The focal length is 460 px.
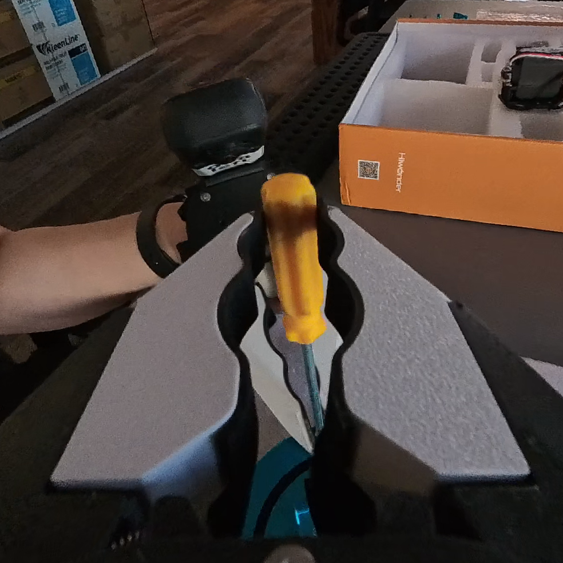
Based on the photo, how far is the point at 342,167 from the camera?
415 millimetres

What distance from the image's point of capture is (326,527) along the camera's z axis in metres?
0.21

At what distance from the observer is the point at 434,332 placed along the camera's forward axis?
0.287 feet

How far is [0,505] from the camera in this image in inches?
2.52

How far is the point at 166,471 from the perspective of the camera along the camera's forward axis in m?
0.07

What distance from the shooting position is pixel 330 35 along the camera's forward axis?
2.58 m
